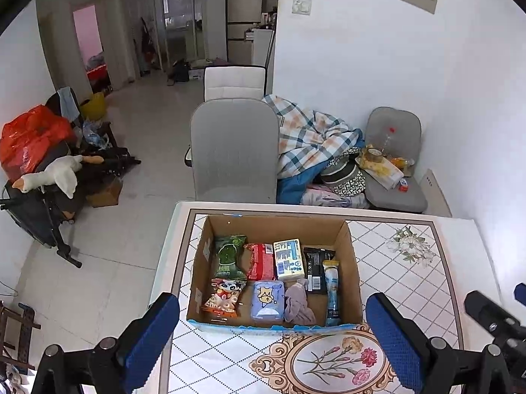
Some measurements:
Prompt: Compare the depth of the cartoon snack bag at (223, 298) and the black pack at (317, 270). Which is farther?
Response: The black pack.

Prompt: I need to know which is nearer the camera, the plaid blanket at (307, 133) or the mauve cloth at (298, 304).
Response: The mauve cloth.

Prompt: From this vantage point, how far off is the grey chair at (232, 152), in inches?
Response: 37.8 in.

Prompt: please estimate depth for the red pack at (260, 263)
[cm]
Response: 53.8 cm.

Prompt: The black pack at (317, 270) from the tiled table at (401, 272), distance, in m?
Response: 0.267 m.

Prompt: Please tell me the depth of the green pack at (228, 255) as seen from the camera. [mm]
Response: 529 mm.

